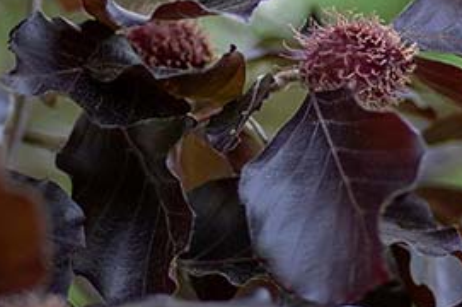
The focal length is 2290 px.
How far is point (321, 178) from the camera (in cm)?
54.0
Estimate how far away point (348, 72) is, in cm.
56.7
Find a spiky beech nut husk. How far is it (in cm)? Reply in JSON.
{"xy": [357, 60], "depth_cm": 56.7}
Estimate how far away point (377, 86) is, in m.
0.568
